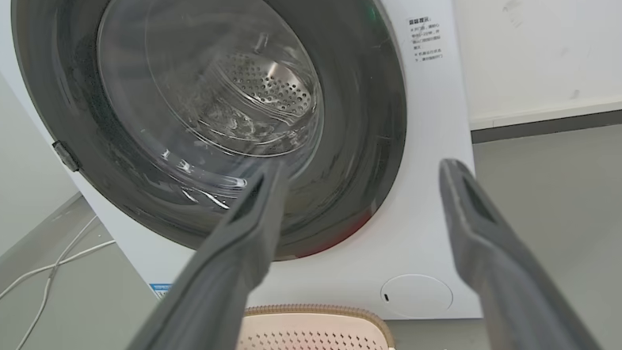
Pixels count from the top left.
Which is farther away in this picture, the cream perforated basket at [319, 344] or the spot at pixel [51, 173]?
spot at pixel [51, 173]
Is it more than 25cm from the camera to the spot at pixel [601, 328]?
Yep
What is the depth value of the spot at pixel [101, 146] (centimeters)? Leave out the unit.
58.0
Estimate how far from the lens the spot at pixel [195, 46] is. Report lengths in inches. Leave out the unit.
20.7
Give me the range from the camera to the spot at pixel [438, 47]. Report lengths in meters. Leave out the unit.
0.398
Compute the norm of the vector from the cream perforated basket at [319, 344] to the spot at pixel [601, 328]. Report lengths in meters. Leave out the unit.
0.444
